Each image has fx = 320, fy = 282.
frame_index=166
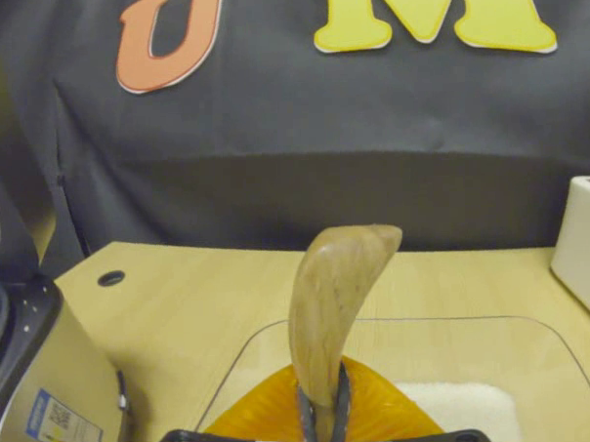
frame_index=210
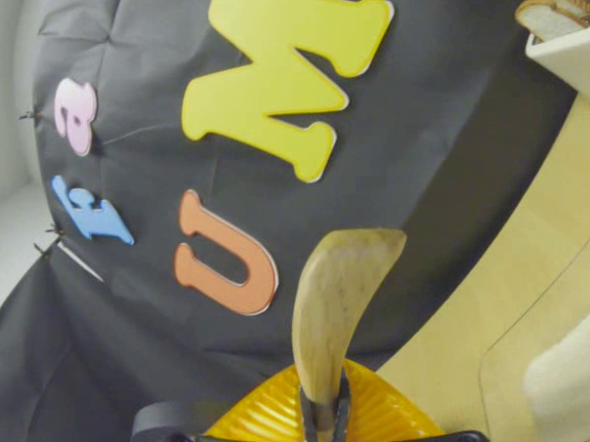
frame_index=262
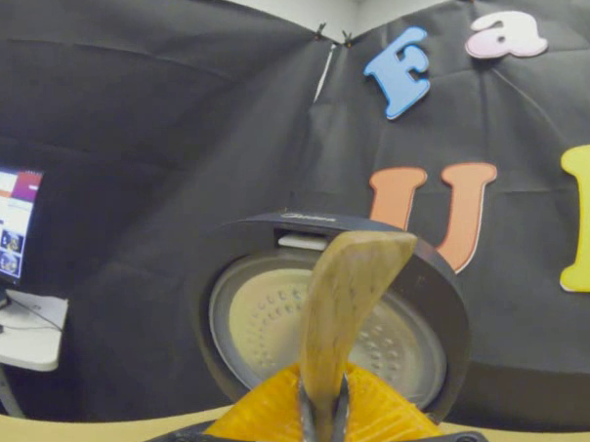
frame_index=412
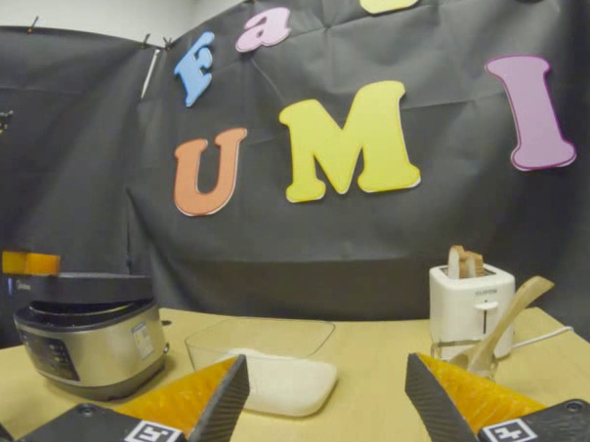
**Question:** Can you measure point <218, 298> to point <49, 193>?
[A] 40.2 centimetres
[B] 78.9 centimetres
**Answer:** B

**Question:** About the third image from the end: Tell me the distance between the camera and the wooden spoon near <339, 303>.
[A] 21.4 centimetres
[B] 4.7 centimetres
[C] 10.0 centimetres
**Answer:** C

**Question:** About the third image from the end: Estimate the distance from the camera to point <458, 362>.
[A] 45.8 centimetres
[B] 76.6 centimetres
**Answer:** A

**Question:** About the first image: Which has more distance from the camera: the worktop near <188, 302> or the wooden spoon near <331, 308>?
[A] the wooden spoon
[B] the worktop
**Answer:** B

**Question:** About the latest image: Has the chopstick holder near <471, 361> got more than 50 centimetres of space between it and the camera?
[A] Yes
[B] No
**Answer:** B

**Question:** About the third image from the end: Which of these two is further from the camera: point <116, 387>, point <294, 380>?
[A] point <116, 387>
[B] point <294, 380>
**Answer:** A

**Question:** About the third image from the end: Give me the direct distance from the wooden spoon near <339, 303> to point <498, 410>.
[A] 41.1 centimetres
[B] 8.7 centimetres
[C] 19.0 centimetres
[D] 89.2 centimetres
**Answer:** A

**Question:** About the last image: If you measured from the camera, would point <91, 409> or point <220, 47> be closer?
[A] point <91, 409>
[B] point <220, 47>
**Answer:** A

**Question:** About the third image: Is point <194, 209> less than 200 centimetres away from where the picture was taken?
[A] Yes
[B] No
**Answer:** A

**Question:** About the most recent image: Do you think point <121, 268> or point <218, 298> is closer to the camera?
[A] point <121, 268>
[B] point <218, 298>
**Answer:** B

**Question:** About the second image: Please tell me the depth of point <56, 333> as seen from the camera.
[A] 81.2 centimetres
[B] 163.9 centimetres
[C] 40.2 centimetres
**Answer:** A

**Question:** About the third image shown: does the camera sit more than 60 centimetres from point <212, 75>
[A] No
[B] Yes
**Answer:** B

